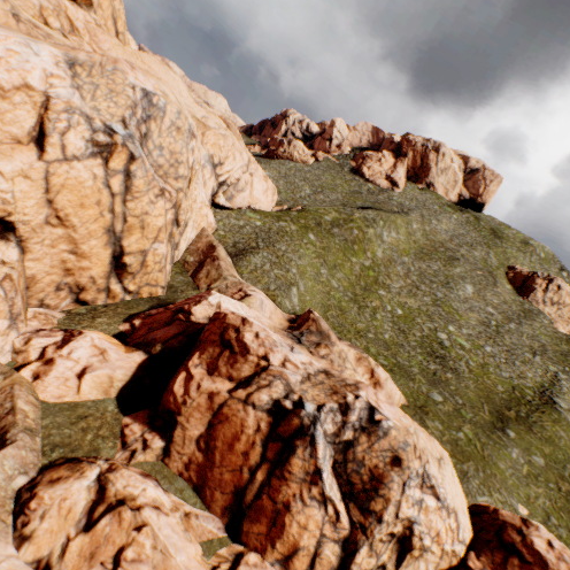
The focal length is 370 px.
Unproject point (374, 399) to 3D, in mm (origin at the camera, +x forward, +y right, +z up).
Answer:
(19562, 4750, -6180)

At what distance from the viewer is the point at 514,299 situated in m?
62.8

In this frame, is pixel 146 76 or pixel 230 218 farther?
pixel 230 218

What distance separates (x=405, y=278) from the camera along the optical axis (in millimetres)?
54213

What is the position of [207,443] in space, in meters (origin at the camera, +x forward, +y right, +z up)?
(17.32, -3.81, -7.75)

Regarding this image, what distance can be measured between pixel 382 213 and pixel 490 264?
24.6 metres

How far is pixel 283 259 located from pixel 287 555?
2943cm

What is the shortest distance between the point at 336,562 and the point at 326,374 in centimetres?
881

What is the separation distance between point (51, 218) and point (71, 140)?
14.7 ft

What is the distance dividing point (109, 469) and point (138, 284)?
15.8 metres

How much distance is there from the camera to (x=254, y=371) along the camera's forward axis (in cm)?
1933

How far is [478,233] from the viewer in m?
81.1

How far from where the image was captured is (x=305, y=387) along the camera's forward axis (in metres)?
19.0

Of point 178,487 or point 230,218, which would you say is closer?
point 178,487

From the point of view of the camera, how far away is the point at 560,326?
59519 millimetres

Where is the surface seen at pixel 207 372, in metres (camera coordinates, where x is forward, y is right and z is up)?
(19.66, -4.26, -4.85)

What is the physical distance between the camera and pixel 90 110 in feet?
70.8

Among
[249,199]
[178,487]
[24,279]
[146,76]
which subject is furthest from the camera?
[249,199]

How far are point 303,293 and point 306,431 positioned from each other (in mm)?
22889

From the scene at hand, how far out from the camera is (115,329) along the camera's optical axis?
80.6 feet

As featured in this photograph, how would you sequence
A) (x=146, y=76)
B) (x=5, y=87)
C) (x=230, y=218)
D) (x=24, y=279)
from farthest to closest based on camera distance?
(x=230, y=218)
(x=146, y=76)
(x=24, y=279)
(x=5, y=87)

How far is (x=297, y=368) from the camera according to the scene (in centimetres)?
2000

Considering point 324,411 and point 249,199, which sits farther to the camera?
point 249,199
